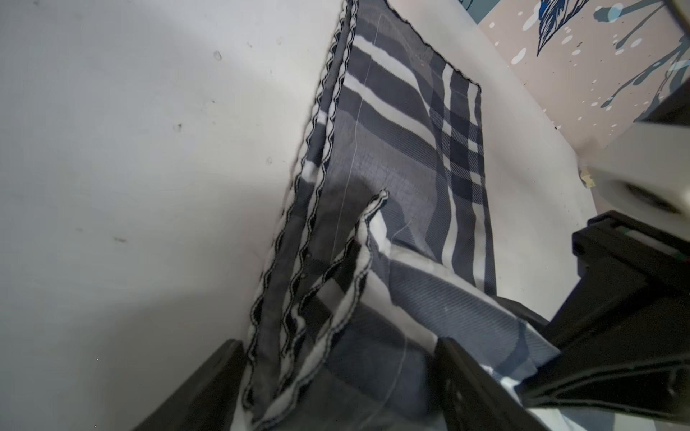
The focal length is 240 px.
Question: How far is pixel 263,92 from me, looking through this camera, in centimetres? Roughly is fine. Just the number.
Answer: 14

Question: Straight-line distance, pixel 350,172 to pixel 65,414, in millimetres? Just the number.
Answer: 149

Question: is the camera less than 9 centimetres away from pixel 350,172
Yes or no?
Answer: No

